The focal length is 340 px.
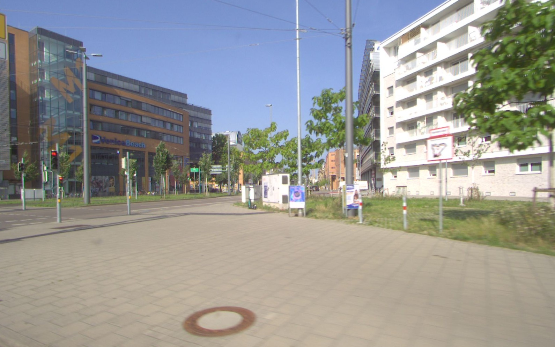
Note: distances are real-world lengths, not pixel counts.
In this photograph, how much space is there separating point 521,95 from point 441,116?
35.1m

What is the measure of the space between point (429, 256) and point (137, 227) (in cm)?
916

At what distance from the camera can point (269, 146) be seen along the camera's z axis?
25.0 metres

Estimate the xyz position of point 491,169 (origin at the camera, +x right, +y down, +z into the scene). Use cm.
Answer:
(2184, -40, 3557)

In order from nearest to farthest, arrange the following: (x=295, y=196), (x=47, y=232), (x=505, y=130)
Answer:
(x=505, y=130) < (x=47, y=232) < (x=295, y=196)

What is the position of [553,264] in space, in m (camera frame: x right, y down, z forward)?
(4.37, 1.40, 5.49)

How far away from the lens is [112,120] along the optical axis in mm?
76252

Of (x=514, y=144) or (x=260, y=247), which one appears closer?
(x=260, y=247)

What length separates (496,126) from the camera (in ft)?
28.0

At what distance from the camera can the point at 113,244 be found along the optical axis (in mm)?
8227

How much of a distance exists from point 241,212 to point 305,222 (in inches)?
231

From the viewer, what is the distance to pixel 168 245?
310 inches

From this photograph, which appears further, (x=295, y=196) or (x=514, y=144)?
(x=295, y=196)

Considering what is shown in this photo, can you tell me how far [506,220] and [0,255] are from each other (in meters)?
12.0

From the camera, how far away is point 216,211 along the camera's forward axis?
1804 centimetres

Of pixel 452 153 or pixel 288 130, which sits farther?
pixel 288 130

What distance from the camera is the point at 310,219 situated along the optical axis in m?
12.8

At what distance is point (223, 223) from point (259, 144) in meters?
12.5

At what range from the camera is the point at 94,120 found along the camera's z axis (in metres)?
72.8

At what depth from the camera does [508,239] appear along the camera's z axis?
7.74 meters

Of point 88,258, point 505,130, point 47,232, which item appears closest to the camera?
point 88,258

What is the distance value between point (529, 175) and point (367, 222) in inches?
1132

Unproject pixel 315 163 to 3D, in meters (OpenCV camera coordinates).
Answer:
(3.54, -0.93, 32.67)
